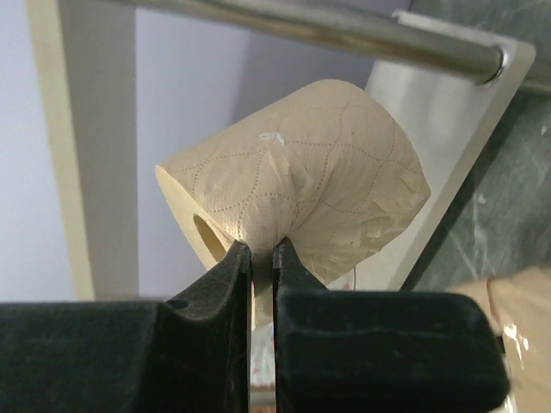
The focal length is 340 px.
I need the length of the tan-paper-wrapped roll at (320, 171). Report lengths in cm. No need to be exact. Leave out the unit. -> 14
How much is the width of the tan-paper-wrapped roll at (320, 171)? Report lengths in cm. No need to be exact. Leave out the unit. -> 10
